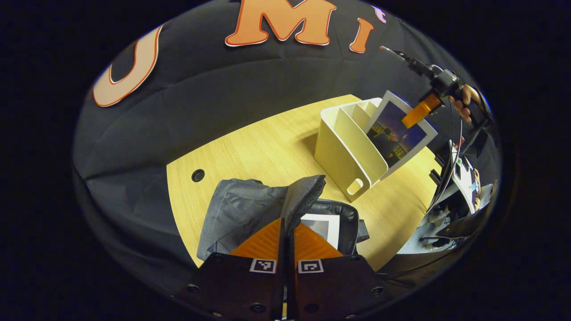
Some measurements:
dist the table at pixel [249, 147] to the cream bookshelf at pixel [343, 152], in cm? roughly 33.6cm
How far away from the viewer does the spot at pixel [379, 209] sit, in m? roughly 0.358m
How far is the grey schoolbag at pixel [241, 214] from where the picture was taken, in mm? roughly 344mm
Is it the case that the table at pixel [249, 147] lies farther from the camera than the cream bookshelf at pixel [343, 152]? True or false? true
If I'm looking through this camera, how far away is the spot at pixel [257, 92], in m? roughly 0.439m
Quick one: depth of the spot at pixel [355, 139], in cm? roughly 36.7cm
